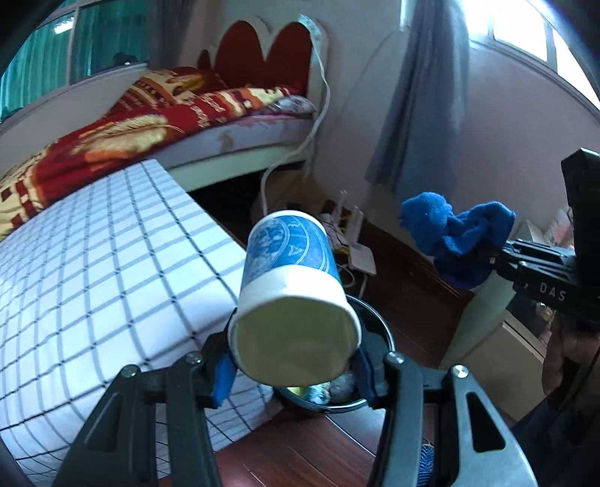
**Question:** Tell me whether the paper cup seen at (294, 299) is closer to the camera than pixel (287, 63).
**Answer:** yes

**Question:** Say the depth of pixel (330, 218). (in centimeters)
**Answer:** about 105.9 cm

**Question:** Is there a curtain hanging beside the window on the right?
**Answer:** Yes, a greyish-blue curtain hangs beside that window.

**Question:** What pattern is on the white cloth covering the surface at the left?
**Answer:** It has a checked grid pattern of dark lines.

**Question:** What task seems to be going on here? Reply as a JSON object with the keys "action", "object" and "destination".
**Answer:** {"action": "throw away", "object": "paper cup", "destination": "trash bin"}

**Question:** Say how far pixel (428, 187) is from the paper cup seen at (294, 299). (in centimeters)
**Answer:** about 65.7 cm

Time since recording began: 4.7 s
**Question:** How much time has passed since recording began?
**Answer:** 4.7 seconds

